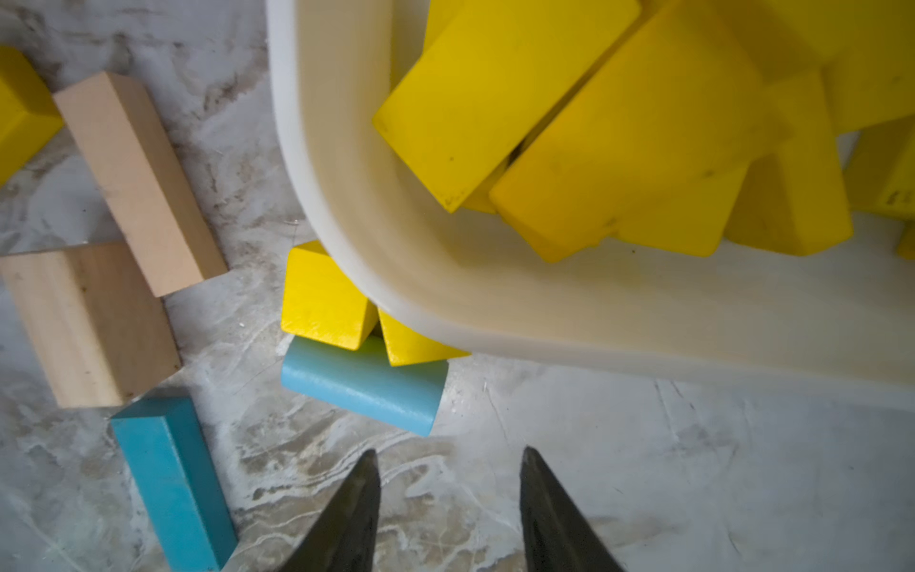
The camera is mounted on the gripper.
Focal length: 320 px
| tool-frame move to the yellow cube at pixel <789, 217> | Right 0.099 m, up 0.062 m, forward 0.030 m |
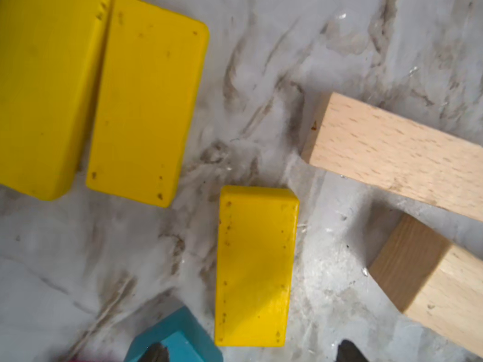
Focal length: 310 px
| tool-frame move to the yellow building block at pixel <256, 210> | Right 0.001 m, up 0.030 m, forward 0.032 m |
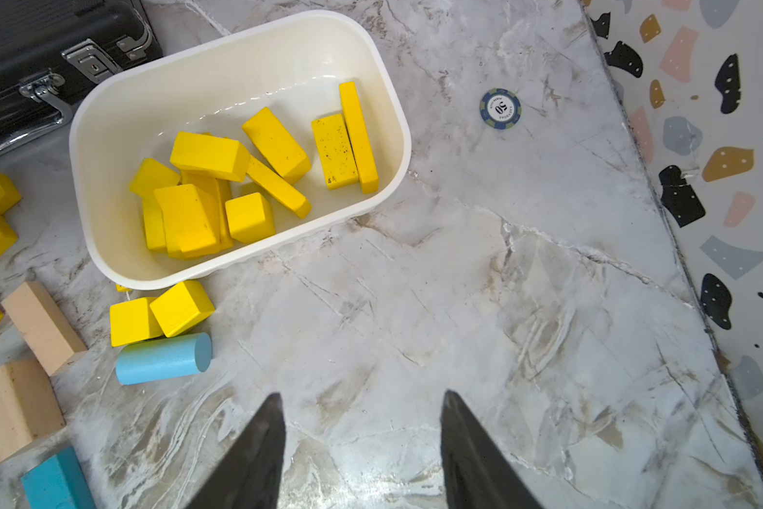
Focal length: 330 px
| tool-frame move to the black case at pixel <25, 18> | Left 0.282 m, up 0.110 m, forward 0.247 m |
